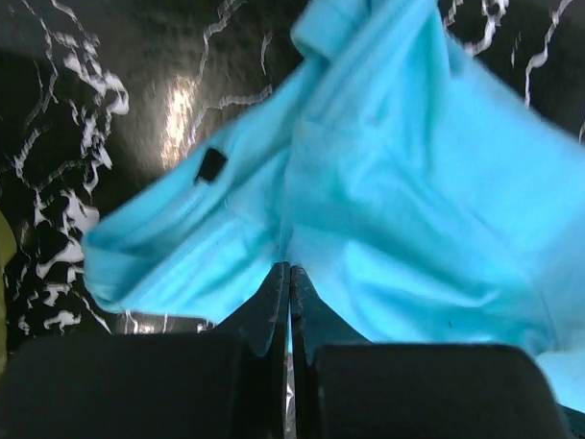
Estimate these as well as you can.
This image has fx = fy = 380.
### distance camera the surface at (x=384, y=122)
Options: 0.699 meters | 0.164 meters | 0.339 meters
0.164 meters

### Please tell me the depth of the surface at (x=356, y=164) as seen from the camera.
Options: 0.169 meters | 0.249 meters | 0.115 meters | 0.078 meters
0.169 meters

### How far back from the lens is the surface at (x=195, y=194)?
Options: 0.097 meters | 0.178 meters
0.178 meters

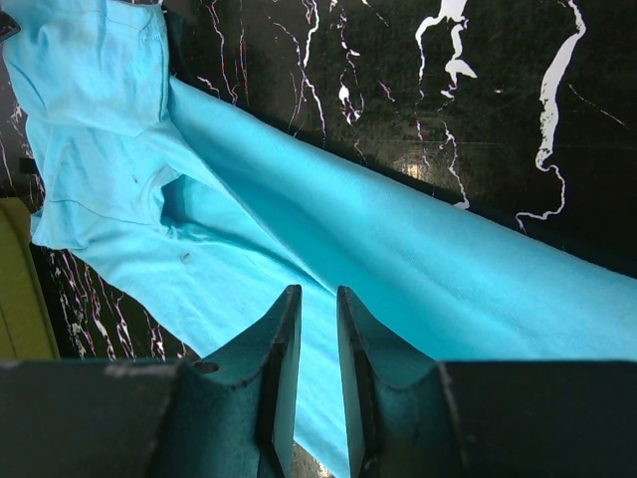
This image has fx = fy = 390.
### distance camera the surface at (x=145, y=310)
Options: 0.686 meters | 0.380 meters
0.380 meters

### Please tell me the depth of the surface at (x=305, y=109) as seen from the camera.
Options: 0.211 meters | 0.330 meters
0.211 meters

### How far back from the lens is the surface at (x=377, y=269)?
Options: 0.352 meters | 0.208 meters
0.208 meters

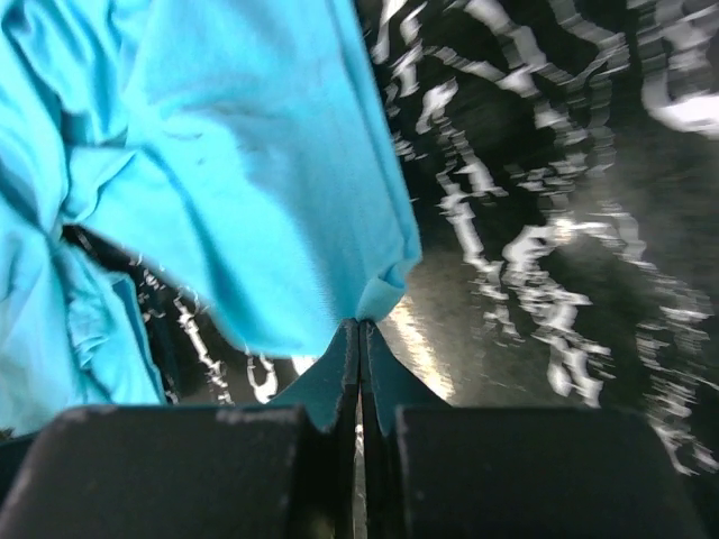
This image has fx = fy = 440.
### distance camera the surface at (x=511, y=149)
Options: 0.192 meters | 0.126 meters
0.192 meters

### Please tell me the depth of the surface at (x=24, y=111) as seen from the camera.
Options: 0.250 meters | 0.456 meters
0.250 meters

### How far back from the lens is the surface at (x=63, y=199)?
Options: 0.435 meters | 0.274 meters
0.274 meters

